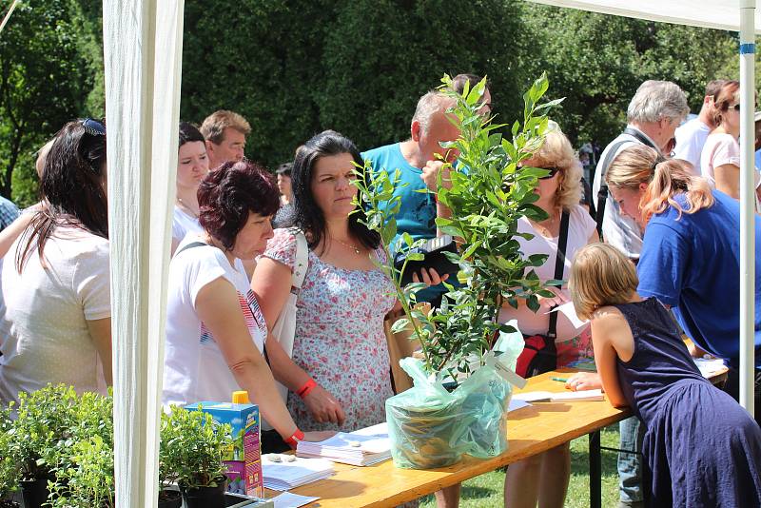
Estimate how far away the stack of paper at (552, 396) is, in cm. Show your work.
Edge pixels: (512, 397), (603, 394)
Actual span ≈ 33.3 cm
Span in pixels = √((603 − 512)² + (397 − 394)²) = 91 px
Focal length ≈ 880 px
Distance = focal length × actual span ÷ span in pixels = 880 × 33.3 ÷ 91 = 322.0 cm
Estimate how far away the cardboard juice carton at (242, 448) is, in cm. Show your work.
Edge pixels: (231, 402), (231, 493)
Actual span ≈ 21.1 cm
Span in pixels = 493 − 402 = 91 px
Distance = focal length × actual span ÷ span in pixels = 880 × 21.1 ÷ 91 = 204.0 cm
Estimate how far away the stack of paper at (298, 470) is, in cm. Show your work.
Edge pixels: (261, 471), (334, 471)
Actual span ≈ 19.6 cm
Span in pixels = 334 − 261 = 73 px
Distance = focal length × actual span ÷ span in pixels = 880 × 19.6 ÷ 73 = 236.3 cm
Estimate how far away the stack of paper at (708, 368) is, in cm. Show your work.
Edge pixels: (696, 366), (727, 368)
Actual span ≈ 12.4 cm
Span in pixels = √((727 − 696)² + (368 − 366)²) = 31 px
Distance = focal length × actual span ÷ span in pixels = 880 × 12.4 ÷ 31 = 352.0 cm
